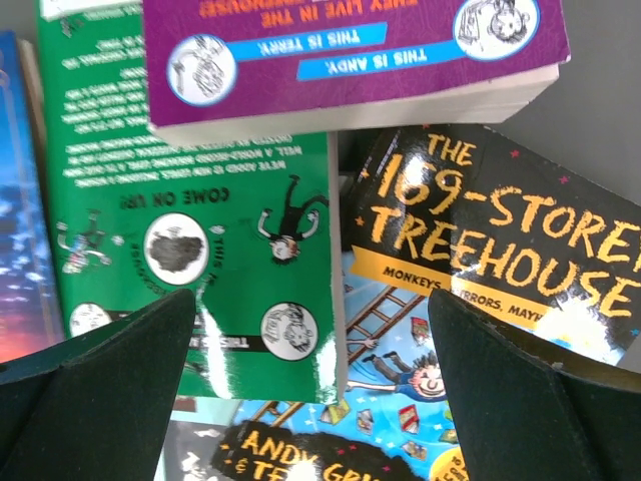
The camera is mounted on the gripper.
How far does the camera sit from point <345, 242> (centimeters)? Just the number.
16.3

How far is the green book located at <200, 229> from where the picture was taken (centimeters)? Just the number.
15.5

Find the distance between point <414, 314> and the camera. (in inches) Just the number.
6.6

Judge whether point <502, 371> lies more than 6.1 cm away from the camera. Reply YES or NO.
YES.

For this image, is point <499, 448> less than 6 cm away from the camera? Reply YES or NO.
NO.

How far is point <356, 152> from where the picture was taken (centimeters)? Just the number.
16.0

